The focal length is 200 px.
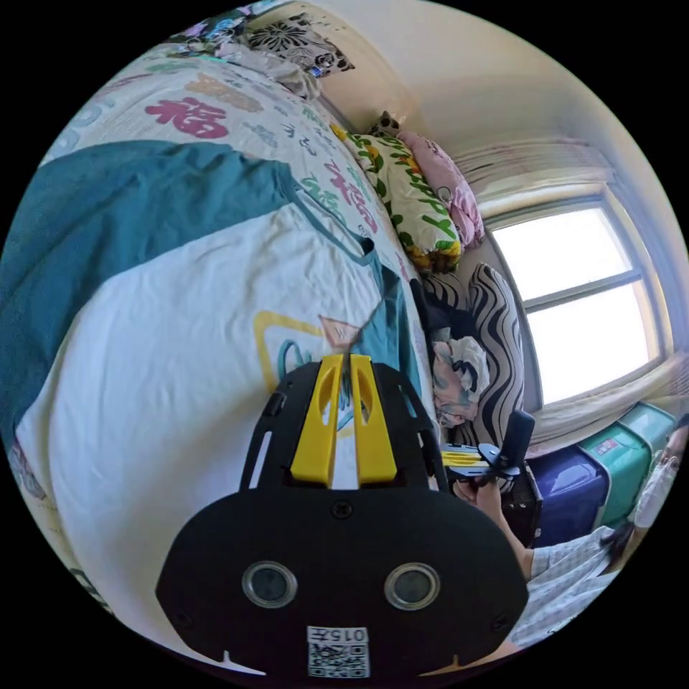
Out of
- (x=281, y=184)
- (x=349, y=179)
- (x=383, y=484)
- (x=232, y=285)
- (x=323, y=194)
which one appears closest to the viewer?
(x=383, y=484)

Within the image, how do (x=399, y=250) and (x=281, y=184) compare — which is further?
(x=399, y=250)

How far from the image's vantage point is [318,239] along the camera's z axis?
0.716 feet

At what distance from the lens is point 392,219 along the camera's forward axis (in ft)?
2.428

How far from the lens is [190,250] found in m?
0.098

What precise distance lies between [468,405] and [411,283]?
436mm

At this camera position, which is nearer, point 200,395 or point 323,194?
point 200,395

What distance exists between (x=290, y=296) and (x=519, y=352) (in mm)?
873

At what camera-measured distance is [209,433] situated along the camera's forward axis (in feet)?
0.295

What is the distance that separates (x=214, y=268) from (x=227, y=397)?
0.280 ft

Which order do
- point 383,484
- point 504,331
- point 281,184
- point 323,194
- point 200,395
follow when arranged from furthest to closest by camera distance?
point 504,331, point 323,194, point 281,184, point 200,395, point 383,484

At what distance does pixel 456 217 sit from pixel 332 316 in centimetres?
103.4

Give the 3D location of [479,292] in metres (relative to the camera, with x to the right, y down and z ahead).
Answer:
(0.589, -0.265, 0.769)

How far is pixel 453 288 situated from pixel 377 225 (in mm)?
596

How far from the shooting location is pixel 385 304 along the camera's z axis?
33.4cm

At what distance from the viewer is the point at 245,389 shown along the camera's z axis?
0.116 m

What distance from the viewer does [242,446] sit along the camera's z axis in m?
0.103

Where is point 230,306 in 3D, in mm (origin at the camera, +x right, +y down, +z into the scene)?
(-78, -30, 119)

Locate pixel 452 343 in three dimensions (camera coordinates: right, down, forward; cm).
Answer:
(34.2, -2.8, 61.1)

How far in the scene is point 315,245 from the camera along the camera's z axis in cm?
21.3

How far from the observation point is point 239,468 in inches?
3.80

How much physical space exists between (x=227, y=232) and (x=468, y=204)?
1.138 m

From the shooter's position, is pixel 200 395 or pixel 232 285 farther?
pixel 232 285
